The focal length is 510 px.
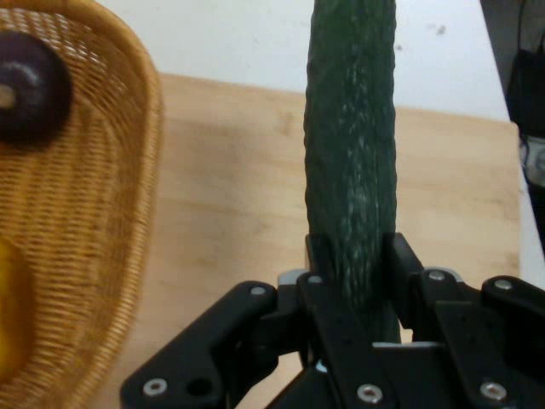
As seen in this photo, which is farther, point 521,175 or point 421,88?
point 421,88

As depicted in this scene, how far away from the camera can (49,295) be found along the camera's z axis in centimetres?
35.7

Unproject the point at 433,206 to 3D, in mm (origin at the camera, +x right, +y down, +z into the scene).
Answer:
(124, 2, 402)

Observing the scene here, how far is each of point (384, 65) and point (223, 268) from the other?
214 mm

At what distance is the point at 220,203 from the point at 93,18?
0.17 m

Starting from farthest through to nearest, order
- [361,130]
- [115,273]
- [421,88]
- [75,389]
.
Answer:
[421,88] > [115,273] > [75,389] > [361,130]

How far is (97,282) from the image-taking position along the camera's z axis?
0.36 metres

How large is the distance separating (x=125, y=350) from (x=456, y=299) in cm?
27.3

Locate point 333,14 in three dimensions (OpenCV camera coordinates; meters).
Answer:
(0.024, -0.077, 0.209)

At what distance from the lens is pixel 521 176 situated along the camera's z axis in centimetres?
42.1

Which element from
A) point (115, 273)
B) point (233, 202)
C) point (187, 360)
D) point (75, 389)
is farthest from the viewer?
point (233, 202)

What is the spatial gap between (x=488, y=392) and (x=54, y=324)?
319 millimetres

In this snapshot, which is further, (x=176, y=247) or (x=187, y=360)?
(x=176, y=247)

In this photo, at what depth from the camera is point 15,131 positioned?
36.2 cm

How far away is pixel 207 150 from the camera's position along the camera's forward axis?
1.376 ft

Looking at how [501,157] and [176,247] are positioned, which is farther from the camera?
[501,157]

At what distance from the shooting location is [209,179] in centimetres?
40.8

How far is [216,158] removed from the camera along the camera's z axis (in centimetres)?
41.6

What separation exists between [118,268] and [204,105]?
16.1 centimetres

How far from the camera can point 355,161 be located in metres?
0.19

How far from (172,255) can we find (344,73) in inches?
8.83

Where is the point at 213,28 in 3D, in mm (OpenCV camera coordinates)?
(-58, -169, 499)

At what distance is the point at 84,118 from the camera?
0.42 metres
